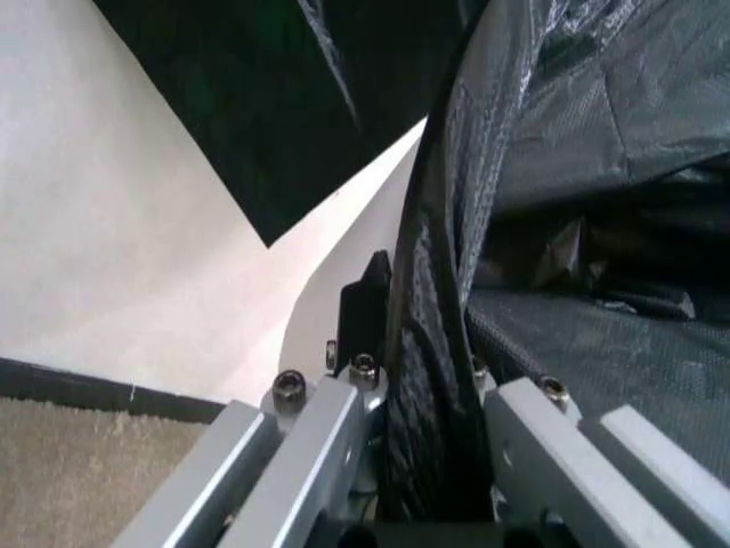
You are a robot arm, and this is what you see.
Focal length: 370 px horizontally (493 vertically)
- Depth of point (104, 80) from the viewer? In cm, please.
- 27.5 cm.
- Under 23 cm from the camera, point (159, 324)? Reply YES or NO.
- NO
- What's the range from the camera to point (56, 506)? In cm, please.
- About 44.9 cm.
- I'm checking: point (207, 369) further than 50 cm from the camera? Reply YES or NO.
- YES
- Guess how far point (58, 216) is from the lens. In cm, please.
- 33.1 cm.
